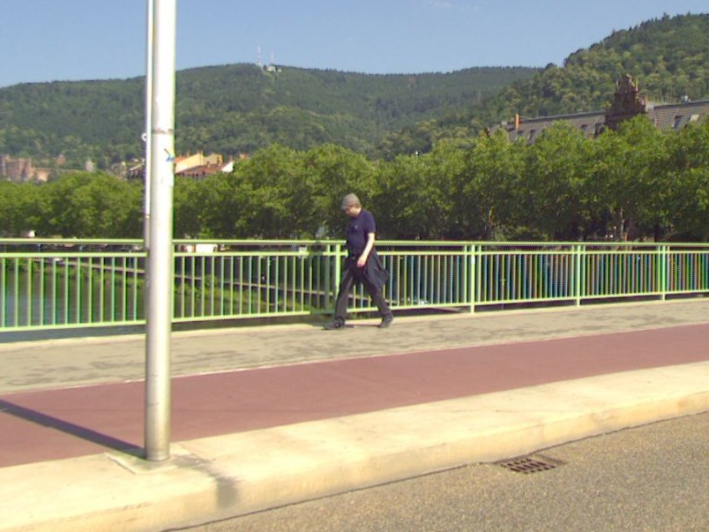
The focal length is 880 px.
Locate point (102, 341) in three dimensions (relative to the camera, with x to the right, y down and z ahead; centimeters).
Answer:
(-260, 75, 930)

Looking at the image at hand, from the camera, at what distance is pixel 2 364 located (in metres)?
7.95

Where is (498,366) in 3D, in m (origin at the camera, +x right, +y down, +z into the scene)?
(1.37, 0.91, 8.24)

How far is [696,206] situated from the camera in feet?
248

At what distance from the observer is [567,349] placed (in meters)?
9.36

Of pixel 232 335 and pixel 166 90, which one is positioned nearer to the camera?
pixel 166 90

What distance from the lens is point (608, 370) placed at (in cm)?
815

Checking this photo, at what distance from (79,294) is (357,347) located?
3.06m

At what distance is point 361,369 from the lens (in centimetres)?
786

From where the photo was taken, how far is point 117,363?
8.20m

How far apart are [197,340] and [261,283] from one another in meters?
1.63

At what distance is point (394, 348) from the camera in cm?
918

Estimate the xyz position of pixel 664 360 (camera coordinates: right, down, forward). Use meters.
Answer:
(3.15, 0.92, 8.75)

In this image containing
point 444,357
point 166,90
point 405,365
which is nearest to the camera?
point 166,90

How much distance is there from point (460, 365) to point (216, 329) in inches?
138

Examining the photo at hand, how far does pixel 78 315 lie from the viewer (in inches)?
382

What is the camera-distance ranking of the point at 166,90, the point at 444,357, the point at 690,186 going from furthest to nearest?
the point at 690,186 > the point at 444,357 > the point at 166,90

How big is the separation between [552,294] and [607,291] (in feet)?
4.73

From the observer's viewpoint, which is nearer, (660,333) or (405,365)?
(405,365)

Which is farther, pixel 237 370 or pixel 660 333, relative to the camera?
pixel 660 333

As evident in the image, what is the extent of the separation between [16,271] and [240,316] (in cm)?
271

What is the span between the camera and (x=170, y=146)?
5101 mm

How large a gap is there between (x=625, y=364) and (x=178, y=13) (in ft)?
18.1
